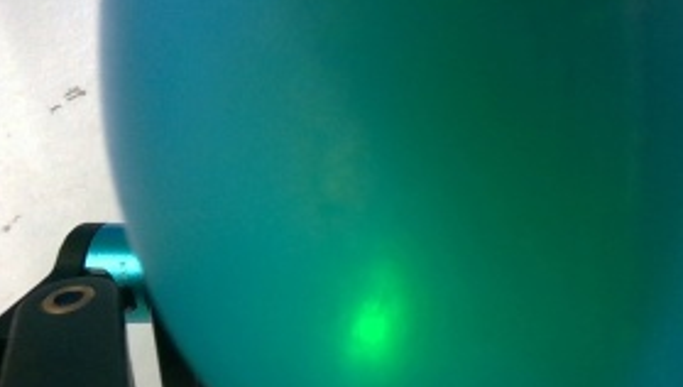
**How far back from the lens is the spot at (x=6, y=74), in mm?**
approx. 228 mm

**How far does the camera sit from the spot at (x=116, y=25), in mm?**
approx. 228 mm

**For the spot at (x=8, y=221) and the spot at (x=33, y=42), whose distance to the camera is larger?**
the spot at (x=33, y=42)

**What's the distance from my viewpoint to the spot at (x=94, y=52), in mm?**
approx. 230 mm

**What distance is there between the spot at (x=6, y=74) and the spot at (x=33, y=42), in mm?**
approx. 19 mm

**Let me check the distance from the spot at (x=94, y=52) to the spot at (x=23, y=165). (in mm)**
approx. 57 mm

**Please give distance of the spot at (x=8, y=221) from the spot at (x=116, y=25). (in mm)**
approx. 92 mm

